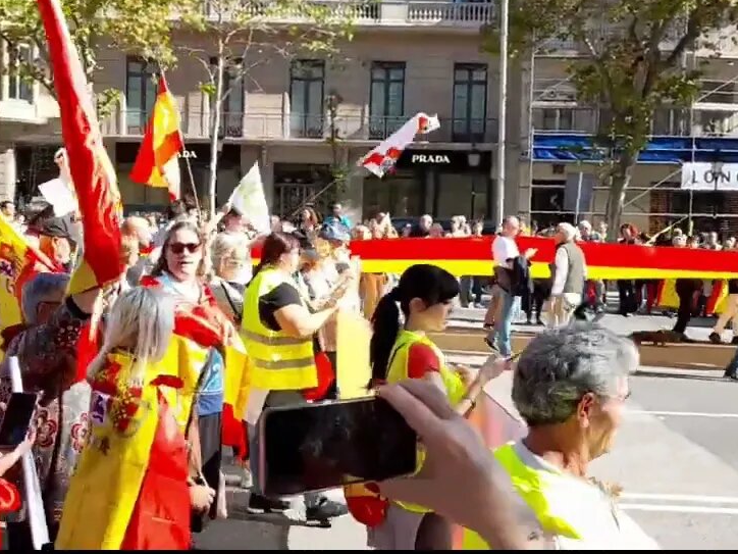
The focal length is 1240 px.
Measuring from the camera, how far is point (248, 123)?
3171cm

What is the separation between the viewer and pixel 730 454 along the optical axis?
928 cm

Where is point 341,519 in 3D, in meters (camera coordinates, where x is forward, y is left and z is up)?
(6.92, 0.15, -1.35)

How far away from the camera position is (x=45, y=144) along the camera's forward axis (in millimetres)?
24989

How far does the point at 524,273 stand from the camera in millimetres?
12896

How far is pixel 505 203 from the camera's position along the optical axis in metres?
32.8

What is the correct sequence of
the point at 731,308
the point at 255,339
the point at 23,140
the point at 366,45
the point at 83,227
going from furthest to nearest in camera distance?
the point at 366,45 → the point at 23,140 → the point at 731,308 → the point at 255,339 → the point at 83,227

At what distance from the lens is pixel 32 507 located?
3219 mm

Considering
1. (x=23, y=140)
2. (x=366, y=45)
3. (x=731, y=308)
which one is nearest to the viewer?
(x=731, y=308)

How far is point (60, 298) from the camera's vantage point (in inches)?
185

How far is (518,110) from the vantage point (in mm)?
32728

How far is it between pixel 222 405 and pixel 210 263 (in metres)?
1.69

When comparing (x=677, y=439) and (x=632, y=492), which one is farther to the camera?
(x=677, y=439)

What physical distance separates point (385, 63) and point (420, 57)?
3.11 feet

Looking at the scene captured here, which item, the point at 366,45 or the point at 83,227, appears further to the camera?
the point at 366,45

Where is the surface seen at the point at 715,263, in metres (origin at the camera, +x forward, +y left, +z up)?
(13.92, -3.84, 0.15)

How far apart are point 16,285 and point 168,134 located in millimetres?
2176

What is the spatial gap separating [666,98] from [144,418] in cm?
2503

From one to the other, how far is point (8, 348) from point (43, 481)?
1.62 feet

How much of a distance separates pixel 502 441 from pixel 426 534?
0.34m

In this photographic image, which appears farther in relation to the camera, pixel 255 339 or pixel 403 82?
pixel 403 82

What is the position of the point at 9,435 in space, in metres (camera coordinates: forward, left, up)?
(2.94, 0.86, -0.38)

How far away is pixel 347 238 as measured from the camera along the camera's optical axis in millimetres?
10490
